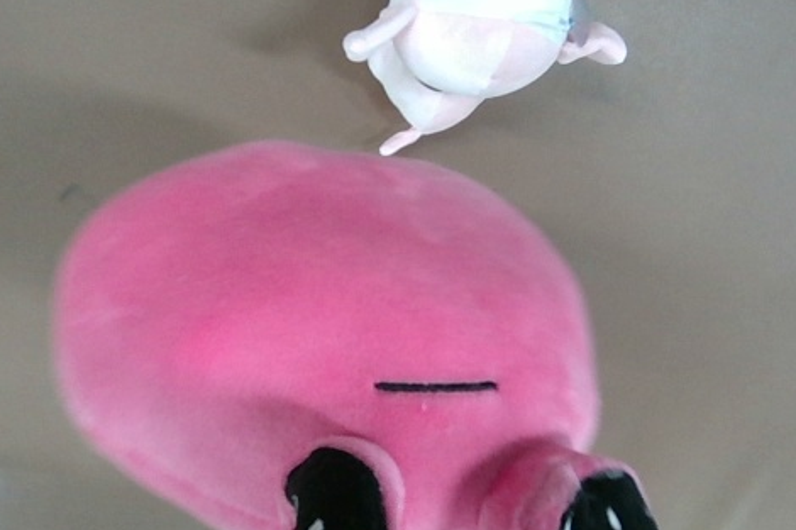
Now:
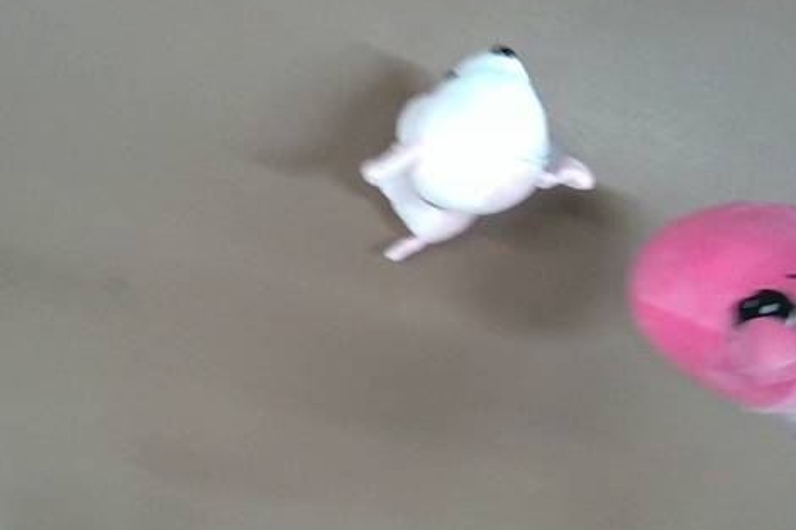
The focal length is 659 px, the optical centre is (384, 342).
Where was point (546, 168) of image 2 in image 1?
[568, 36]
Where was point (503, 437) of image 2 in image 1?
hidden
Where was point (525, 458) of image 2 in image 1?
hidden
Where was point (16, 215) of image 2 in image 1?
out of view
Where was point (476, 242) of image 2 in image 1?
[480, 133]
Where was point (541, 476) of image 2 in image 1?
hidden
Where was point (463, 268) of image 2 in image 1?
[468, 164]
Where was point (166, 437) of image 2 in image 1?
hidden
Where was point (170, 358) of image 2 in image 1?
hidden
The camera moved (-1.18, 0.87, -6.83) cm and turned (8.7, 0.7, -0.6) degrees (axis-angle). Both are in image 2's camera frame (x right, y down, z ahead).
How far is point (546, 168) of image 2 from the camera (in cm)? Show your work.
In image 1: (568, 36)
Lens distortion: small
Without the rotation = (568, 36) rotated by (-8.7, -0.7, 0.6) degrees = (552, 153)
Disparity in y = 153 − 168 = -15 px
Pixels from centre = 153 − 342 = -189 px
Depth = (focal length × move down − pixels from centre × move ahead) ÷ disparity = (659 × 0.87 − (-189) × (-6.83)) ÷ (-15) = (573.33 − 1290.87) ÷ (-15) = -717.54 ÷ (-15) = 47.8 cm
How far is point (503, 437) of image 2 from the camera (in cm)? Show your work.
In image 1: hidden, so can't triangulate
Depth ≈ 71.6 cm
